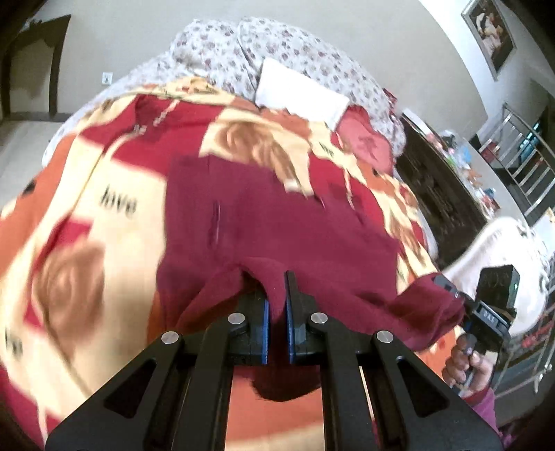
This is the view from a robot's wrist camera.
Question: What's the depth to the spot at (289, 120)?
A. 119.5 centimeters
B. 79.9 centimeters
C. 53.5 centimeters
D. 35.8 centimeters
Answer: C. 53.5 centimeters

Question: In terms of distance from the camera, does the spot at (258, 119) exceed the spot at (143, 78)?
A. No
B. Yes
Answer: A. No

Question: Nearer to camera: the spot at (147, 153), or the spot at (189, 251)?
A. the spot at (189, 251)
B. the spot at (147, 153)
Answer: A. the spot at (189, 251)

Question: From where this photo was taken, how far away is the spot at (356, 397)?
A. 8.1 centimeters
B. 4.0 centimeters
Answer: B. 4.0 centimeters

